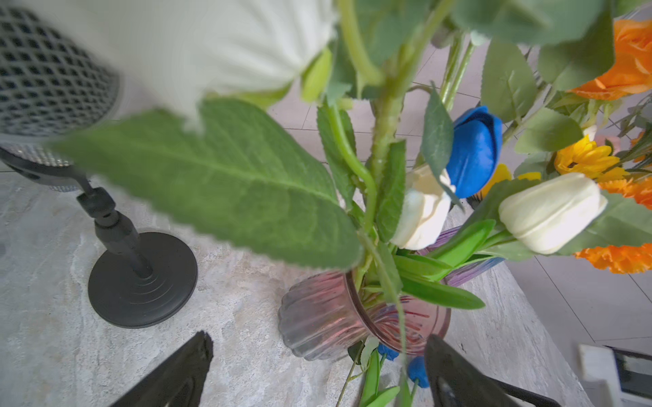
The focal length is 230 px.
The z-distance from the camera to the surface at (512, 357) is 47.6 cm.
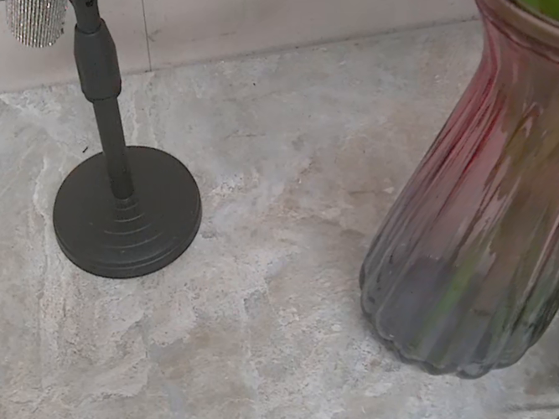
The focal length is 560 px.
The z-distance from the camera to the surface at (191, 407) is 33.4 cm.
